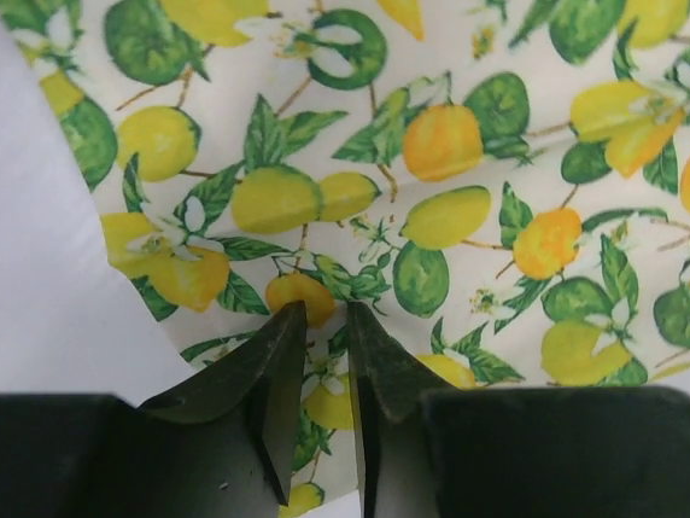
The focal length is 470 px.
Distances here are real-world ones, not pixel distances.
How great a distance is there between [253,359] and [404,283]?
0.233ft

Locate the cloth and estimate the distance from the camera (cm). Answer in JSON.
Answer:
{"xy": [436, 143], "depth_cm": 14.7}

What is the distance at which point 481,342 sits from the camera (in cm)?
16.8

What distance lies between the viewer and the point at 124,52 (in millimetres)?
126

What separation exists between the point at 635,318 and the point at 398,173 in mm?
108

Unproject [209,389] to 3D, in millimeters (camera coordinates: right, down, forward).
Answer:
(-24, 23, 82)

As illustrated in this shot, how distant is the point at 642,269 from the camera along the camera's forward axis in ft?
0.560

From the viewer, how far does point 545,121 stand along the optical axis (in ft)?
0.491

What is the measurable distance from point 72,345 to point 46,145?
0.061m

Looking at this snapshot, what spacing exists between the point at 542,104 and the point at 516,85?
0.011 m

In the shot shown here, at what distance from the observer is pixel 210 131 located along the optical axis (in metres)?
0.135

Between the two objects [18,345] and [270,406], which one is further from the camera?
[18,345]

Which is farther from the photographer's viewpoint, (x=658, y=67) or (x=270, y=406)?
(x=658, y=67)

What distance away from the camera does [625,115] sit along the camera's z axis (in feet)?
0.500

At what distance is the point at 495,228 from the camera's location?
157 mm

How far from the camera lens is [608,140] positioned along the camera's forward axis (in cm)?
15.4

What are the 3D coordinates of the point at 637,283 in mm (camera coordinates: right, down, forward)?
(107, 9, 172)

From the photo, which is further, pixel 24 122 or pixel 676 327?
pixel 676 327
